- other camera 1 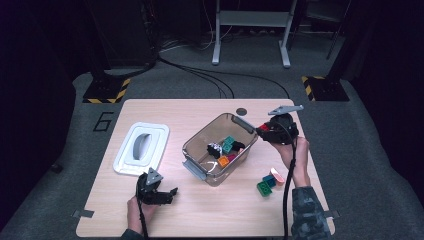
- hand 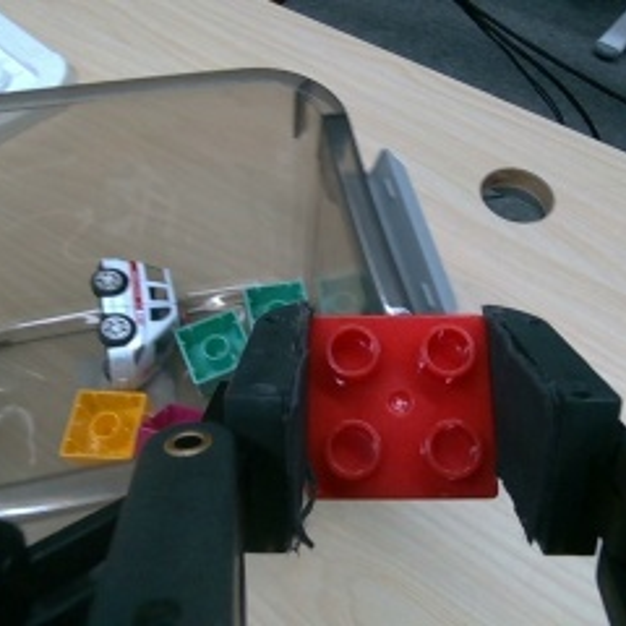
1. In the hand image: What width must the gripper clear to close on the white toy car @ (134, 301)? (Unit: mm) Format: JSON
{"estimate_mm": 36}
